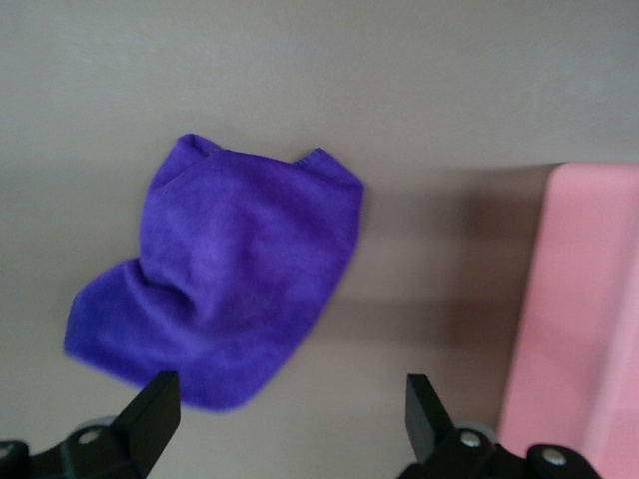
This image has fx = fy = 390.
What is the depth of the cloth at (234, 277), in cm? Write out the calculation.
Actual span ≈ 14.2 cm
Endpoints: (141, 217), (311, 327)
Span in the image = √((311 - 141)² + (327 - 217)²) = 202 px
Depth = focal length × actual span / span in the image = 390 × 14.2 / 202 = 27.4 cm
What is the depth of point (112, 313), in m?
0.283
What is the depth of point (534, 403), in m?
0.267
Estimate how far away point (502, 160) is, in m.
0.260
